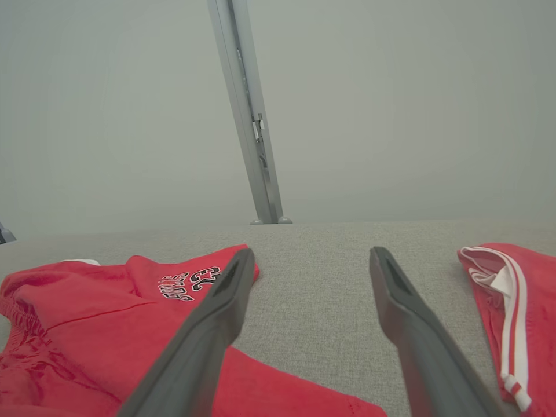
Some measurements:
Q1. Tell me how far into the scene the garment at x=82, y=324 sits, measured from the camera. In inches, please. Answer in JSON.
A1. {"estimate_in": 9.0}

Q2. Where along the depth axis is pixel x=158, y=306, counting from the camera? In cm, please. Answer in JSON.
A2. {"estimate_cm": 24.6}

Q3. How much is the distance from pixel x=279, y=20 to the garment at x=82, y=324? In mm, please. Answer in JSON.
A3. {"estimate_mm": 592}

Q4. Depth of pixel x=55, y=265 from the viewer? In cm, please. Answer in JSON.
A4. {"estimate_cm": 32.2}

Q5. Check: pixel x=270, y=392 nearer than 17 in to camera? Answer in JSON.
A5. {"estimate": true}

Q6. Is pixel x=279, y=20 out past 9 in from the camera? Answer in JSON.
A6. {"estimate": true}

